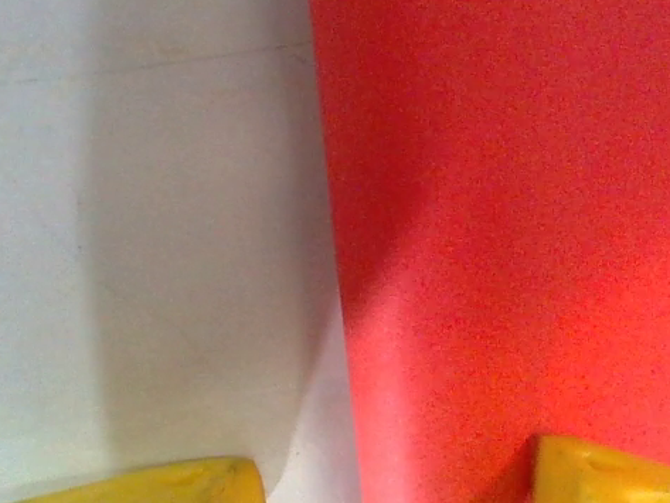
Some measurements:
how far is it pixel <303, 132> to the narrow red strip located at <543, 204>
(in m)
Around 0.037 m.
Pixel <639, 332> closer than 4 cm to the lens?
No.
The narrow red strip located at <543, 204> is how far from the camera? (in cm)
Around 8.2 cm.
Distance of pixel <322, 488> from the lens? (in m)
Around 0.096 m.
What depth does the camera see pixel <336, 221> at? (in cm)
Around 7.6 cm.
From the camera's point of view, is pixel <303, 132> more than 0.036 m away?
Yes.
